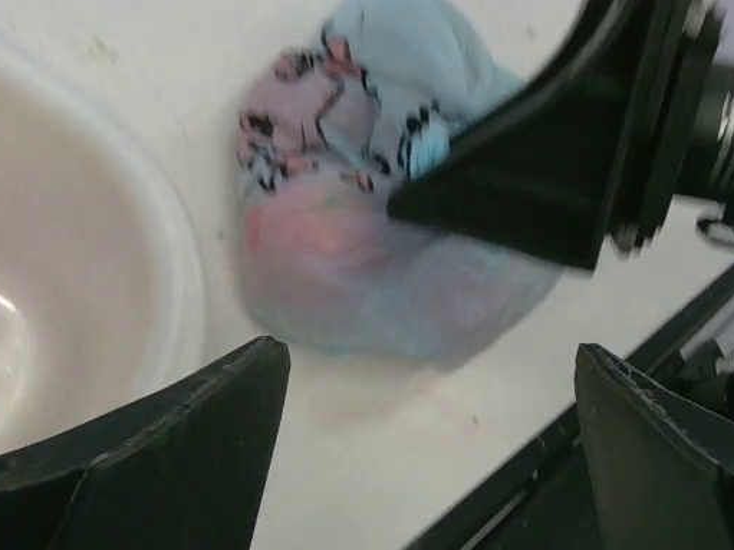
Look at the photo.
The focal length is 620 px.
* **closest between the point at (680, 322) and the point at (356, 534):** point at (356, 534)
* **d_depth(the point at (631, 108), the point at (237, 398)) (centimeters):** 6.8
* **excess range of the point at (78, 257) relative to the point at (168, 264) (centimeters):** 6.5
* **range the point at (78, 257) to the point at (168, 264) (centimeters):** 8.5
